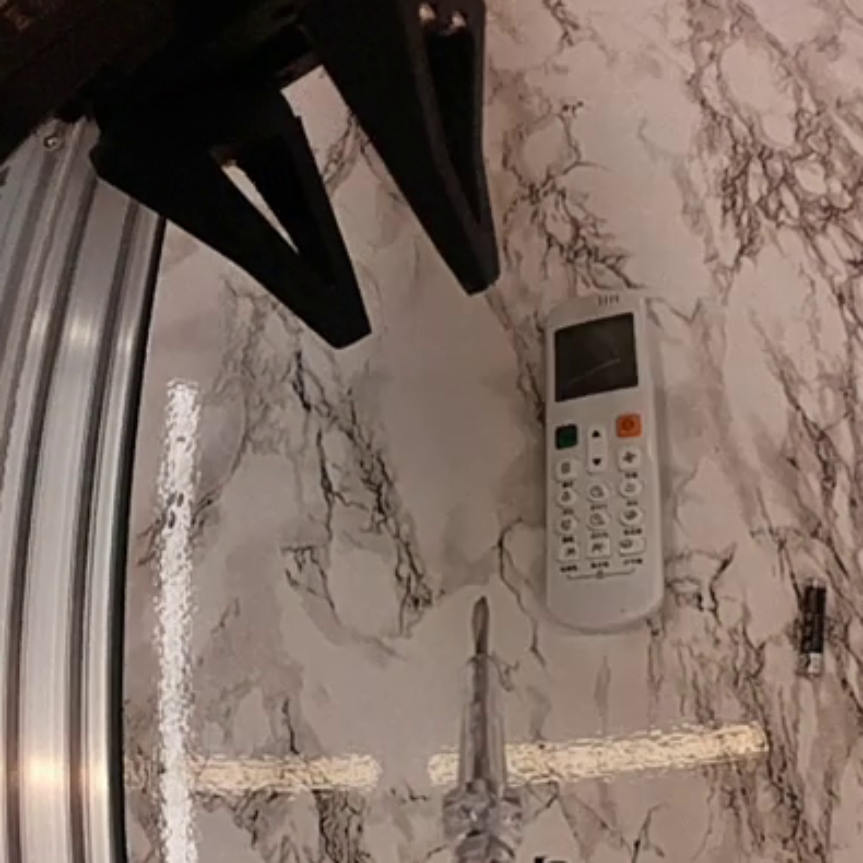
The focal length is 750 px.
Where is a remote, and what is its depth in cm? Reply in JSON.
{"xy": [604, 558], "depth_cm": 29.1}
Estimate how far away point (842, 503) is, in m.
0.32
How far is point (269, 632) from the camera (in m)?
0.28
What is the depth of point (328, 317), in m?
0.18
